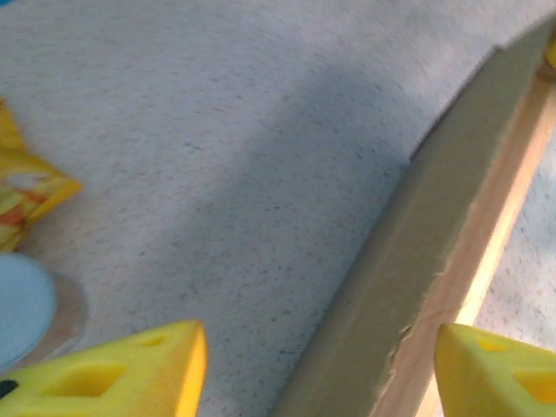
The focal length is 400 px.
My fingers vs the long brown paper box seen at (502, 125): how far apart, left to right? I need it in centimeters.
Answer:
Right by 9.2 cm
How much farther forward along the gripper's axis is the long brown paper box seen at (502, 125) than the fingertips? I need it in centimeters.
Answer:
13.2 cm
Does the yellow crisp bag seen at (24, 187) appear on the left or right relative to the tool tip?
Answer:
Left
What's the remaining forward stroke to the yellow crisp bag seen at (24, 187)? I need it in centimeters.
Answer:
20.6 cm
